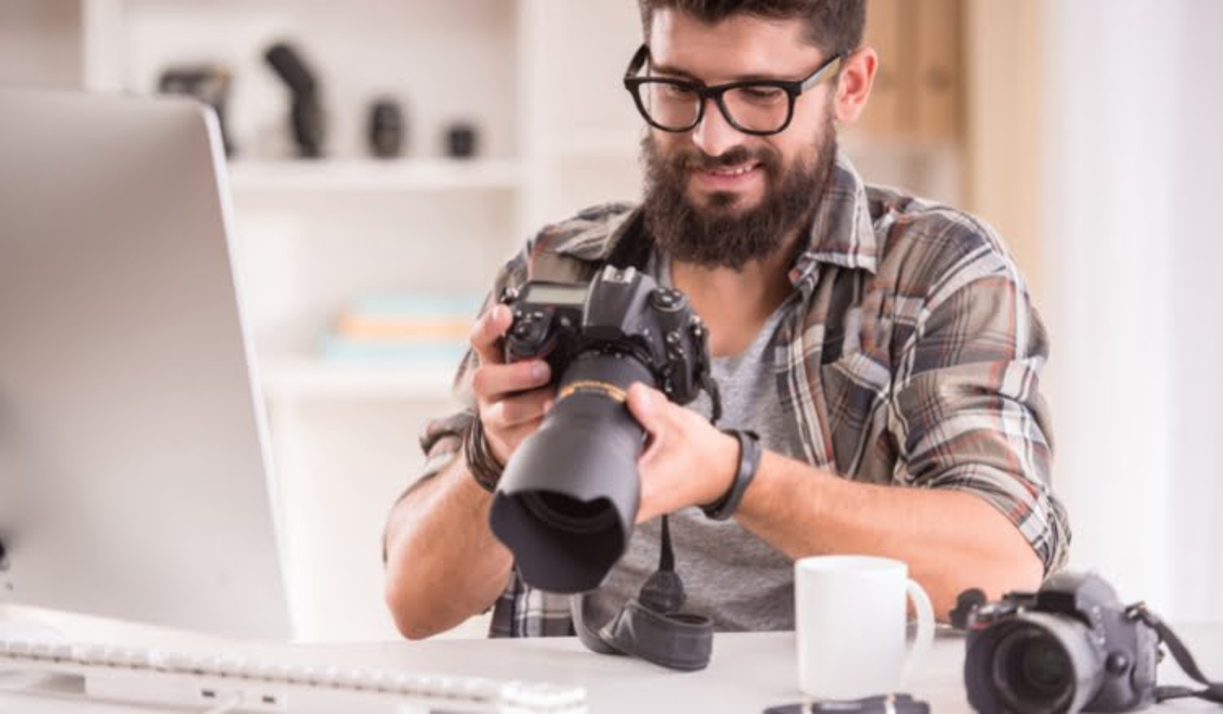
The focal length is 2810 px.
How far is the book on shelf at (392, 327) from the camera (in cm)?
409.1
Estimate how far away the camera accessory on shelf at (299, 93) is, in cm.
407.8
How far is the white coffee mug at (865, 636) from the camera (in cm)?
186.3
